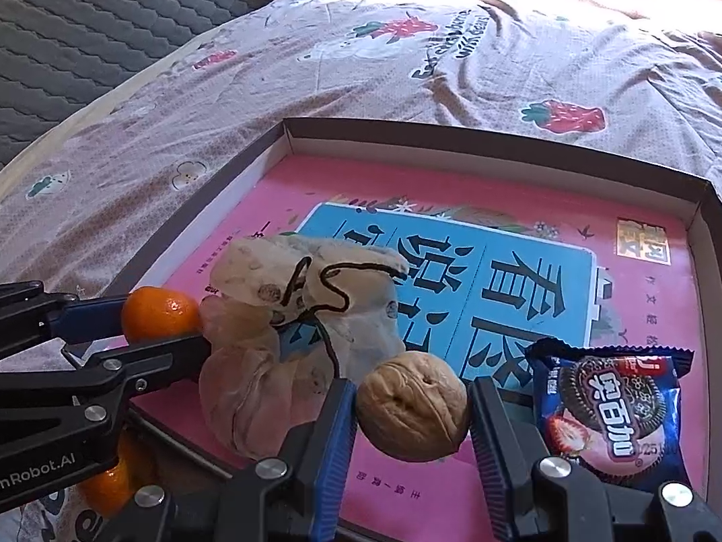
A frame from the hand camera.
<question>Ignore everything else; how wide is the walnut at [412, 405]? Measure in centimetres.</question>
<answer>3.0 centimetres</answer>
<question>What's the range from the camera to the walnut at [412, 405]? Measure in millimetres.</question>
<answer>107 millimetres</answer>
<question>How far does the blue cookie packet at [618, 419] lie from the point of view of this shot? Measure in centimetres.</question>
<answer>11.9 centimetres</answer>
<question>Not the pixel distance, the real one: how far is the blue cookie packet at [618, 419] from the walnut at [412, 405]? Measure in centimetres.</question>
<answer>6.9 centimetres</answer>
